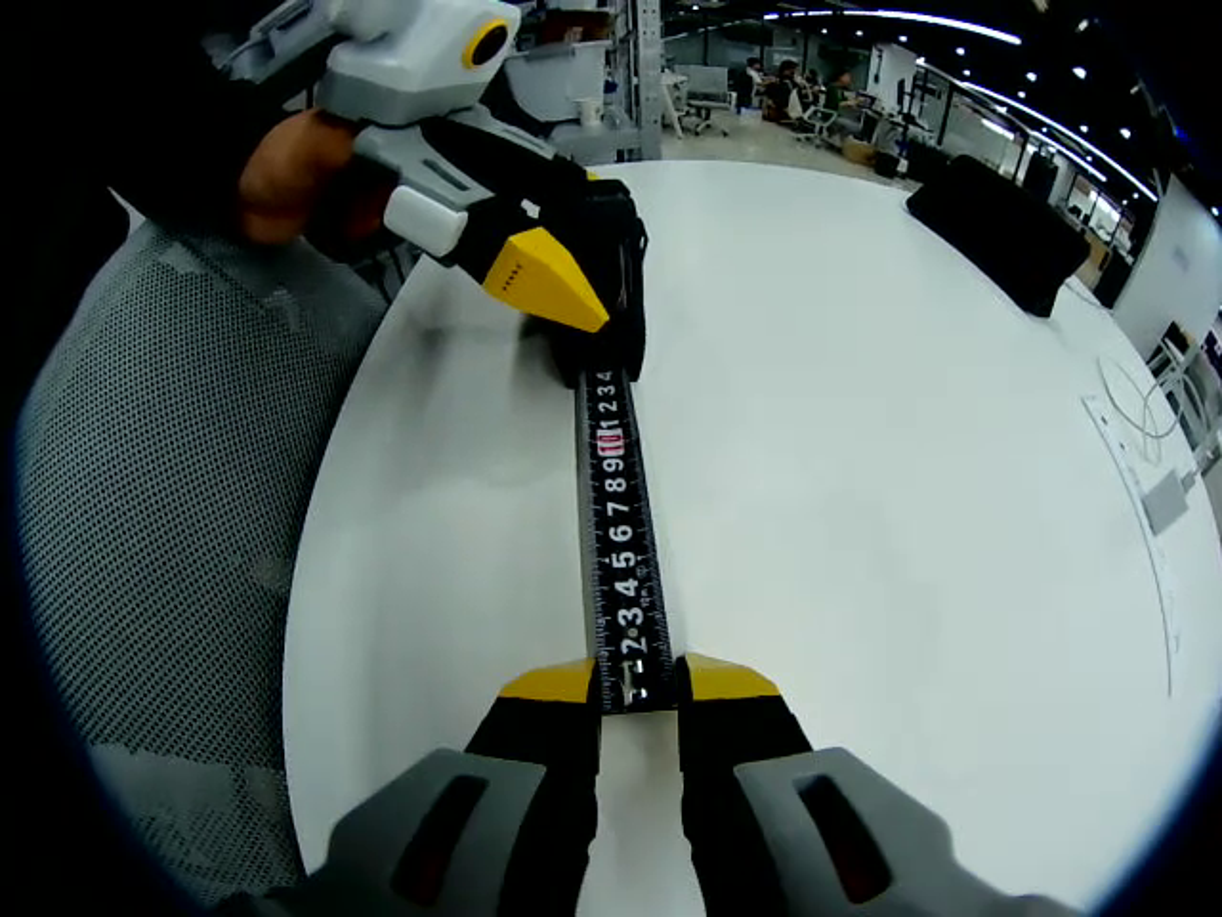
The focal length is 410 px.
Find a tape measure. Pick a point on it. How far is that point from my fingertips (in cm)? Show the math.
Where the fingertips would meet: at (637, 653), depth ≈ 12.5 cm
Tape measure: at (631, 631), depth ≈ 11.8 cm
Forward = object depth − fingertip depth = 11.8 − 12.5 = -0.7 cm
Right of the fingertips ≈ -0.2 cm
Down from the fingertips ≈ -1.1 cm
Total distance = √(forward² + right² + down²) = √((-0.7)² + (-0.2)² + (-1.1)²) = 1.3 cm
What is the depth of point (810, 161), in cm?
236.6
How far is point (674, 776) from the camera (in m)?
0.104
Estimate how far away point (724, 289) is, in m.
0.238
